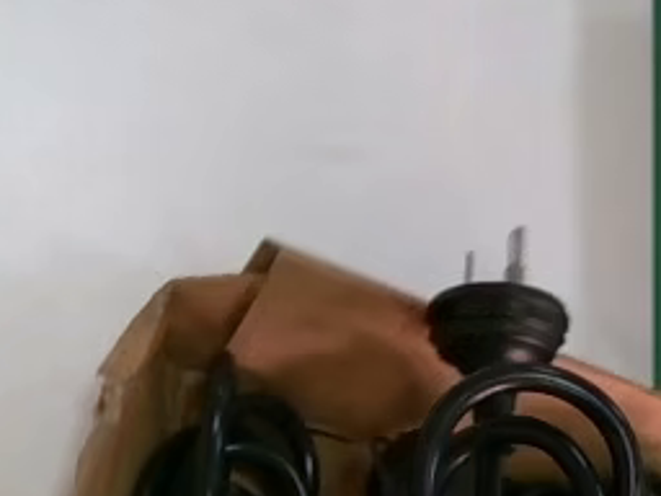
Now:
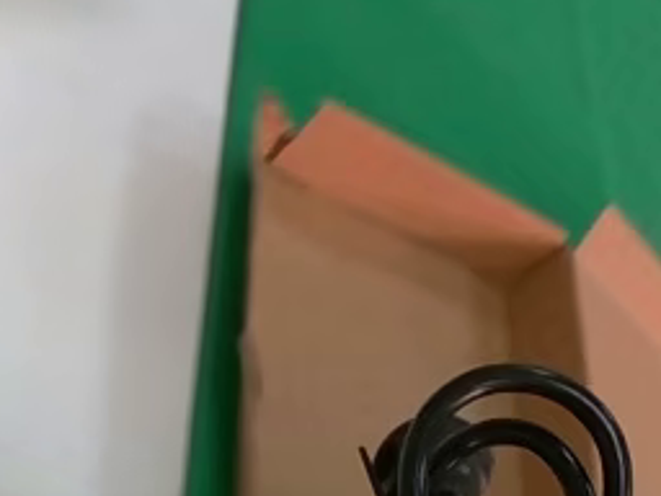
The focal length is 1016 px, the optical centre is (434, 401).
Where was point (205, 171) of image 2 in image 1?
out of view
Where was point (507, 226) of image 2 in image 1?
out of view
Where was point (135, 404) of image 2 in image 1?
[606, 208]
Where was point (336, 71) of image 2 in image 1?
out of view
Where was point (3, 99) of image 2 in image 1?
out of view
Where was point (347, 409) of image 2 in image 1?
out of view
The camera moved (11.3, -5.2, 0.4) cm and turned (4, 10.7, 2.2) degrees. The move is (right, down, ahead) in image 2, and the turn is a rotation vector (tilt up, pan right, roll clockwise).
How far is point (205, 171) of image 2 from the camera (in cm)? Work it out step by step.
In image 1: out of view, so can't triangulate
Estimated depth ≈ 49.8 cm
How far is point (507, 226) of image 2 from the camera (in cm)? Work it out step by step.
In image 1: out of view, so can't triangulate
Estimated depth ≈ 56.6 cm
